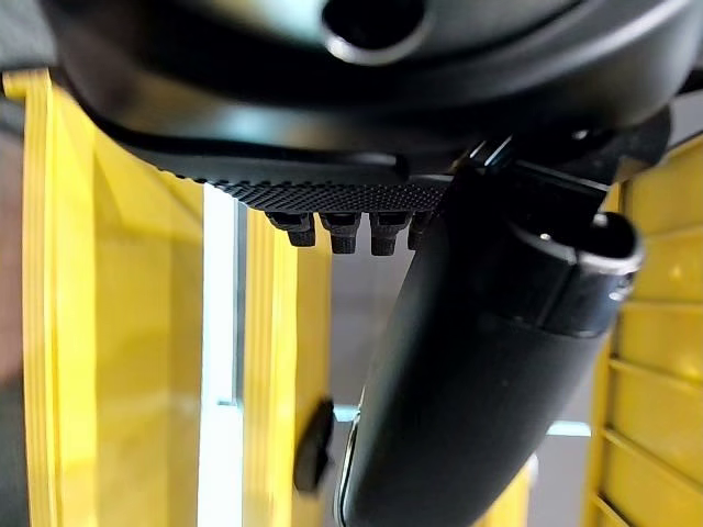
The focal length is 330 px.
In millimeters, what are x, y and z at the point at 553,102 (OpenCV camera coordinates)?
(27, -25, 47)

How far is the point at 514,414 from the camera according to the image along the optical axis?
6.6cm

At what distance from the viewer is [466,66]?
0.044 m

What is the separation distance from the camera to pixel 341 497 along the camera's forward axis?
105 millimetres

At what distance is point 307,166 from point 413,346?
0.136 feet

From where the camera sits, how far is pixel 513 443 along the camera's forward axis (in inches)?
2.72

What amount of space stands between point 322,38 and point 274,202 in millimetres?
54

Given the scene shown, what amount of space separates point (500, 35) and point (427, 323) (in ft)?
0.151

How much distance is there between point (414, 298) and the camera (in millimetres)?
69

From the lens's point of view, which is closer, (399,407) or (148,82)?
(148,82)

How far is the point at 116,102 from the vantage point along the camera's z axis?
5.5 centimetres

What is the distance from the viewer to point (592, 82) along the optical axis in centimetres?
4.5

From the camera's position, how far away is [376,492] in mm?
88

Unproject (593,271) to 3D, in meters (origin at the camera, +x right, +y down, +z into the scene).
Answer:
(0.036, -0.001, 0.053)

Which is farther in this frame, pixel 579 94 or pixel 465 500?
pixel 465 500

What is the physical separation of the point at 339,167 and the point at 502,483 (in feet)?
0.257

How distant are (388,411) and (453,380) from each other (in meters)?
0.019

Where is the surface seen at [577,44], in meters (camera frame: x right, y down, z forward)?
(0.026, -0.029, 0.041)

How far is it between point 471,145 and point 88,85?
62mm

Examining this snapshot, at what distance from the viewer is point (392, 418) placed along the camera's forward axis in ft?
0.244

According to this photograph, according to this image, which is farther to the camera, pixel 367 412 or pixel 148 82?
pixel 367 412

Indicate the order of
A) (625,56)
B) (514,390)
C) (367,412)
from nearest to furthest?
(625,56), (514,390), (367,412)

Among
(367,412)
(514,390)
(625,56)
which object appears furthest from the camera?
(367,412)
